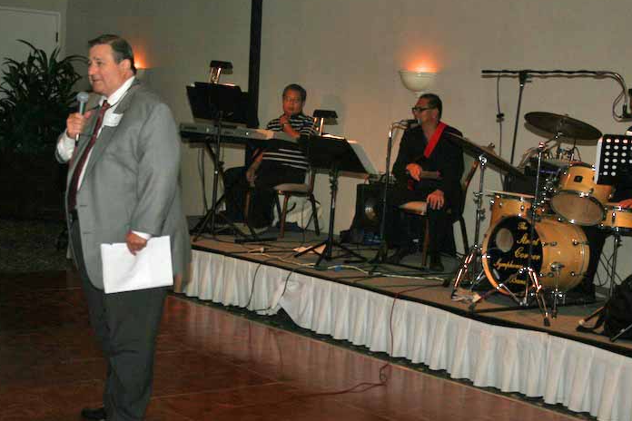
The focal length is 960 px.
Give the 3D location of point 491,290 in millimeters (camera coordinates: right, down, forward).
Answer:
(1003, 459, 5507)

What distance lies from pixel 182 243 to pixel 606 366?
7.25ft

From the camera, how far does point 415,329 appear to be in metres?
5.59

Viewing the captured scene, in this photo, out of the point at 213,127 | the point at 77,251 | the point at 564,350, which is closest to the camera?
the point at 77,251

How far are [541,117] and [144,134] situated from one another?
3033 millimetres

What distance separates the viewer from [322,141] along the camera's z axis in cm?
624

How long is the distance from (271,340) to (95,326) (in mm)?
2321

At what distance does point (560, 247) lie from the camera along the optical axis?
535 cm

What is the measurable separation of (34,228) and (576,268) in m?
6.77

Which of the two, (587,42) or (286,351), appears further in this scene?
(587,42)

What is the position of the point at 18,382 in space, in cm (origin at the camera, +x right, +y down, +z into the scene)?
(-143, 83, 458)

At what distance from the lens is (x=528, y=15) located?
292 inches

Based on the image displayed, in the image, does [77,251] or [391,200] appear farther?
[391,200]

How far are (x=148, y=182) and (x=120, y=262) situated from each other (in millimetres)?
312

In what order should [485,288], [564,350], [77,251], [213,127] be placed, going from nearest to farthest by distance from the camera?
[77,251] → [564,350] → [485,288] → [213,127]

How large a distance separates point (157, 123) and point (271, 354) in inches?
92.6

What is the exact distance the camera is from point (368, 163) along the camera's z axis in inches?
246

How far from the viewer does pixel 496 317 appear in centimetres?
518

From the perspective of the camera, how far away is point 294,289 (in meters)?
6.40

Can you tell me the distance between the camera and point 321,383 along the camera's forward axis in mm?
4997

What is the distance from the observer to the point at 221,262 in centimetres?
698

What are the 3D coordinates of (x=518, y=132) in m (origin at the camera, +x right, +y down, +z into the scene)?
(1.57, -0.61, 7.48)
